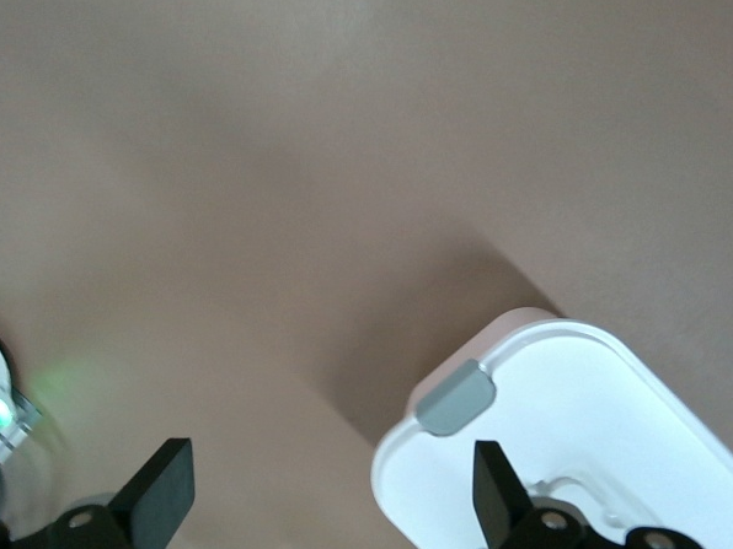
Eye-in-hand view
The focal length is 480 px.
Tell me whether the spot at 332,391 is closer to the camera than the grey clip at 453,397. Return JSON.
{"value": false}
